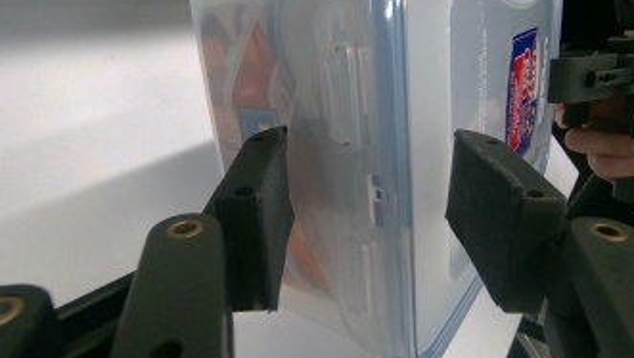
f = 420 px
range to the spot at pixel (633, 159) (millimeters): 257
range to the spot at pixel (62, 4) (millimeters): 185
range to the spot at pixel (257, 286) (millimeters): 85
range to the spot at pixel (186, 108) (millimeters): 202
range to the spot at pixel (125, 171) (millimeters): 170
